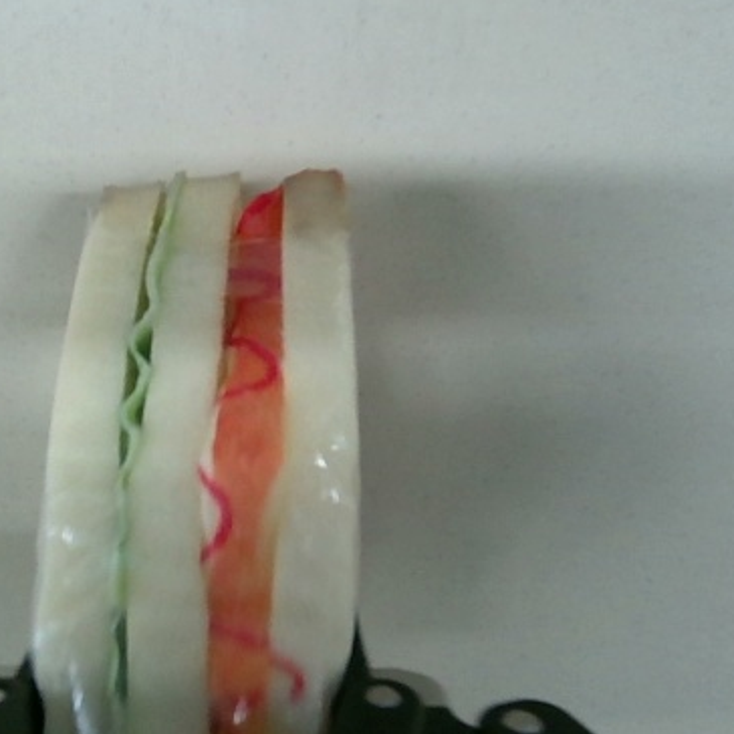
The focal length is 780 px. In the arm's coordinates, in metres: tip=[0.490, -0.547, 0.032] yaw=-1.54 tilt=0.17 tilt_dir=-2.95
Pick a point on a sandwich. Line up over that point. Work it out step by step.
Sandwich: at (206, 529)
Where the gripper would land: (215, 566)
Offset right in the picture ≈ 0.001 m
Offset up in the picture ≈ 0.044 m
Picture right, in the arm's axes = (cos(yaw), sin(yaw)) = (cos(-1.54), sin(-1.54)) = (0.031, -1.000)
Picture up, in the arm's axes = (-sin(yaw), cos(yaw)) = (1.000, 0.031)
Move = offset right · picture right + offset up · picture up = 0.001 · (0.031, -1.000) + 0.044 · (1.000, 0.031) = (0.044, 0.000) m
New position = tip + move = (0.490, -0.547) + (0.044, 0.000) = (0.534, -0.547) m
Distance to move = √(0.044² + 0.000²) = 0.044 m
Lined up to begin with (within 0.02 m)? 0.044 ≥ 0.02, so no
